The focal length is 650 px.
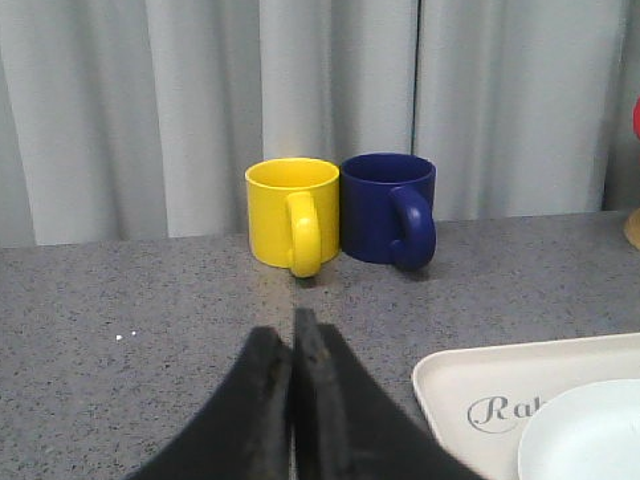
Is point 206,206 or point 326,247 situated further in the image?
point 206,206

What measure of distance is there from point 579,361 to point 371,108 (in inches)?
11.98

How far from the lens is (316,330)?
0.114 m

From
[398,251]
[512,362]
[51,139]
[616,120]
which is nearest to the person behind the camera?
[512,362]

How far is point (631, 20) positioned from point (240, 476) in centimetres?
67.3

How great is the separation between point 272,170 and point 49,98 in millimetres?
222

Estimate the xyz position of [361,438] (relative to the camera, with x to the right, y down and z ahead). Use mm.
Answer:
(5, 24, 79)

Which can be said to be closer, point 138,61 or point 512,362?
point 512,362

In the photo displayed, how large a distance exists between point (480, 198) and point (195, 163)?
0.991 feet

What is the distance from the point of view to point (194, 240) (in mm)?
661

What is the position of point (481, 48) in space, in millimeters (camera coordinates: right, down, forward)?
(155, -184, 629)

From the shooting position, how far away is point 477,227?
26.66 inches

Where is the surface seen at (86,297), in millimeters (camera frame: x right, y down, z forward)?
(-204, 50, 562)

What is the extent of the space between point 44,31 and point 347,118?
29.7cm

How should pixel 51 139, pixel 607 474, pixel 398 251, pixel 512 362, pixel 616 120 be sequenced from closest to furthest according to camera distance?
pixel 607 474 < pixel 512 362 < pixel 398 251 < pixel 51 139 < pixel 616 120

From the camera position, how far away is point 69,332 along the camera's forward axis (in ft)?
1.682

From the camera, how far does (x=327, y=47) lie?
2.048 feet

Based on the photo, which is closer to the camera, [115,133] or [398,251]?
[398,251]

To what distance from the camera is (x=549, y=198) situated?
0.699 metres

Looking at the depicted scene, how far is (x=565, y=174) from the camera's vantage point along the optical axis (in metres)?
0.688

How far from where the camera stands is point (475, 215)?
27.76 inches

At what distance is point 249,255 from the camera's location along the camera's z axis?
63.0 centimetres

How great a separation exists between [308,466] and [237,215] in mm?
596
